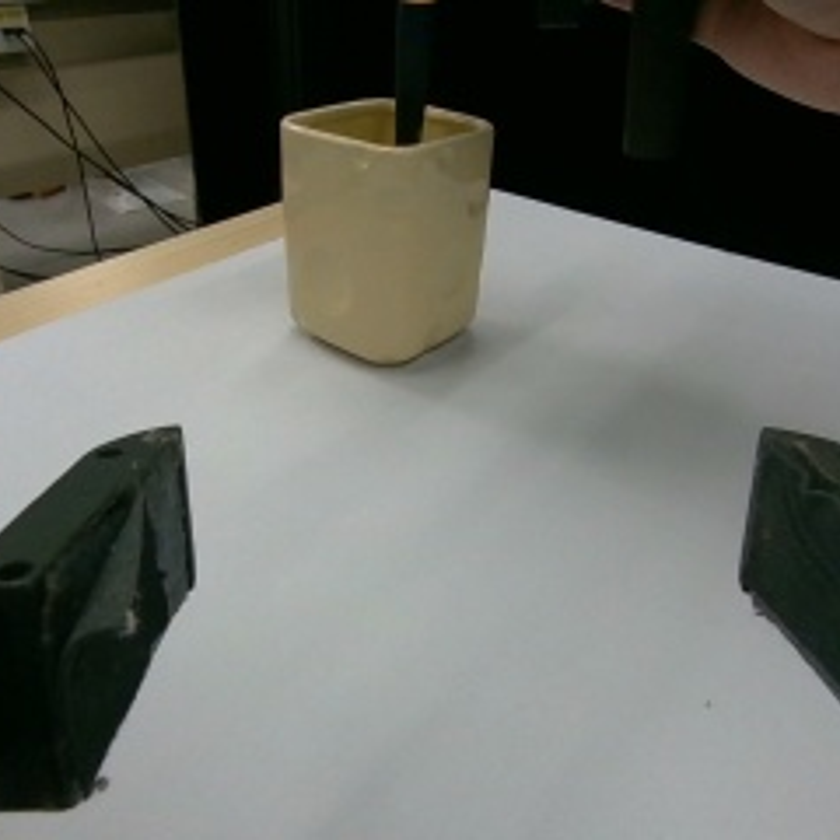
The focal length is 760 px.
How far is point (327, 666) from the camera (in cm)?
23.7
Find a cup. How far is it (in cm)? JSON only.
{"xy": [383, 229], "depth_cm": 34.2}
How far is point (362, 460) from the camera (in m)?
0.33
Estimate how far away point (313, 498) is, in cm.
30.3
